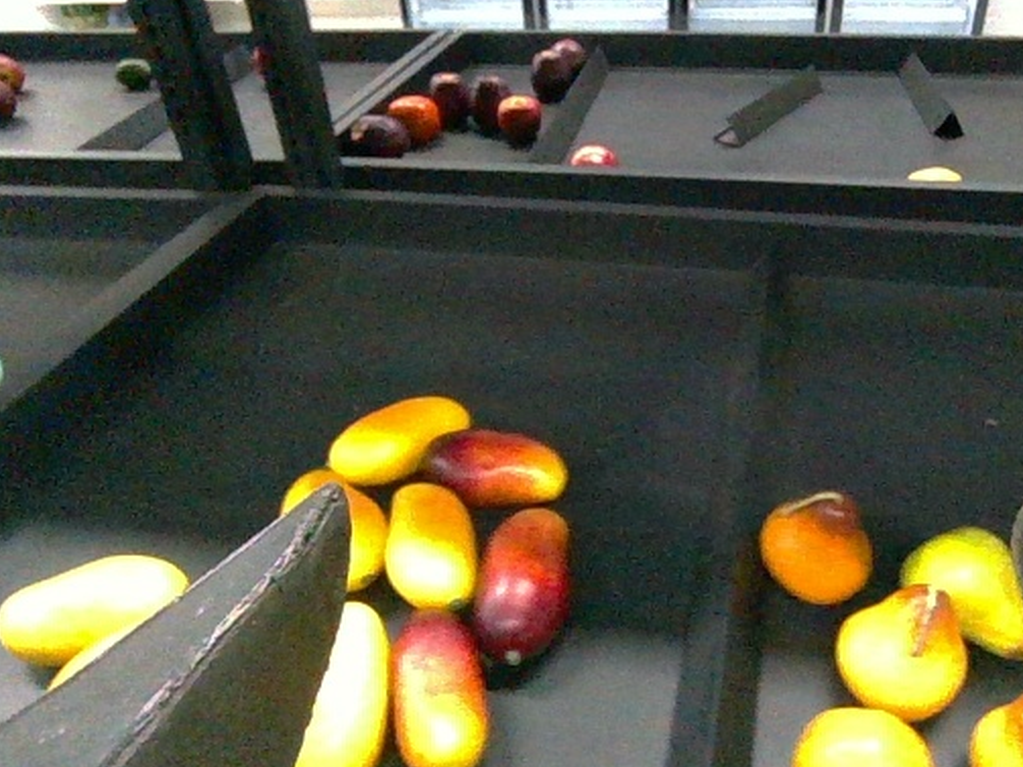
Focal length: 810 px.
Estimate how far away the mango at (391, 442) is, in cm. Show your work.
Actual size ≈ 12.0 cm
Edge pixels: (336, 471), (463, 407)
Apparent size = sqrt((463 - 336)^2 + (471 - 407)^2) = 142 px
Distance = focal length * actual size / apparent size = 810 * 12.0 / 142 = 68.5 cm
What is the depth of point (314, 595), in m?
0.088
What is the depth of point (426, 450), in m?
0.677
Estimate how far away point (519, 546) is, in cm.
56.9
